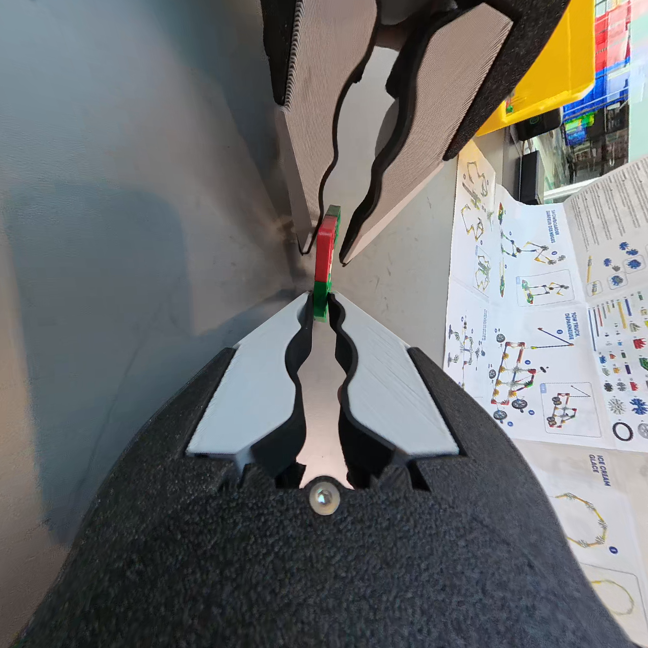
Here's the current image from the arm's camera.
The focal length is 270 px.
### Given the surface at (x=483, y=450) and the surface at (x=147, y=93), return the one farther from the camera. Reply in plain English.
That's the surface at (x=147, y=93).

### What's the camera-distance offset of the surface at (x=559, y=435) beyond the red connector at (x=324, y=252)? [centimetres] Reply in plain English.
By about 22.0 cm.

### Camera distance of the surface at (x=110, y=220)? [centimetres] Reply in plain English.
That's 9.6 cm.

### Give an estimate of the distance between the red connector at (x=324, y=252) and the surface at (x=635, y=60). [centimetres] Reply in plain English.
approx 515.9 cm

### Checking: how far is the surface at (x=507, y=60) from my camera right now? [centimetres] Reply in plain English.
Somewhere near 9.1 cm.

